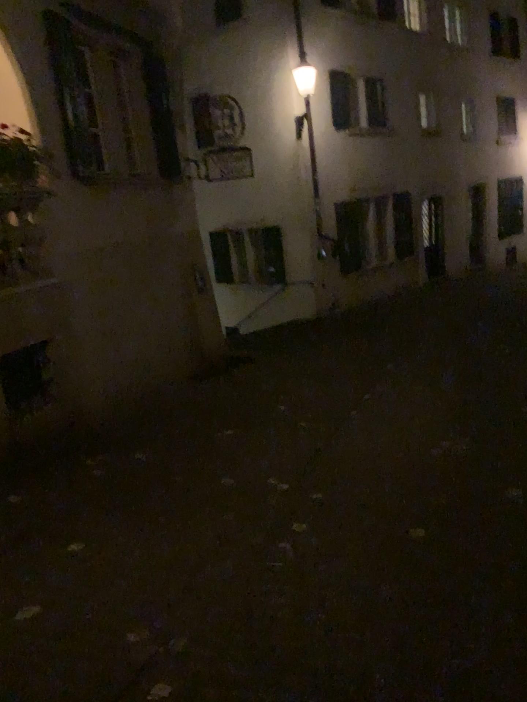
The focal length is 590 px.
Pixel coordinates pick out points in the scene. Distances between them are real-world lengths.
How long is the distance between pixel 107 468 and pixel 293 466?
1503 mm

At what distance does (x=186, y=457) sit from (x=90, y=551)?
1.60m

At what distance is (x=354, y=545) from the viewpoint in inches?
128

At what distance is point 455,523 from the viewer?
11.1 ft

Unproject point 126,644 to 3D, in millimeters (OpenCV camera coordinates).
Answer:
(-590, 1308, 2539)

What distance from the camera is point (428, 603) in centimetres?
262

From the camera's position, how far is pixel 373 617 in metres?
2.56

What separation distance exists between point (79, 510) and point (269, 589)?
65.6 inches

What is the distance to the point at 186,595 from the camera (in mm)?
2895

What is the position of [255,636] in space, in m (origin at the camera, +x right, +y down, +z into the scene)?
(-0.03, 1.26, 2.51)

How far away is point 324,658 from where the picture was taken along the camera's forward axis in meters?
2.33

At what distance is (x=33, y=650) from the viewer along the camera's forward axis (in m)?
2.52

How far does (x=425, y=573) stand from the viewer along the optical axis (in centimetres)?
288

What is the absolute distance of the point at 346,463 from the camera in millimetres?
4590

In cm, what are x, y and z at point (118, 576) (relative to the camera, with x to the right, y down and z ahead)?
(-77, 124, 311)
